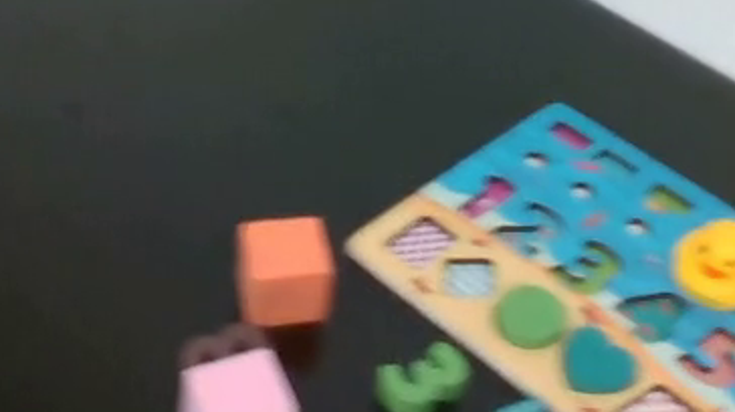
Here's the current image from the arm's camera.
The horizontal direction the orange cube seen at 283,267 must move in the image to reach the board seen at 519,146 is right.
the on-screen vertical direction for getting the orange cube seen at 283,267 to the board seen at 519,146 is up
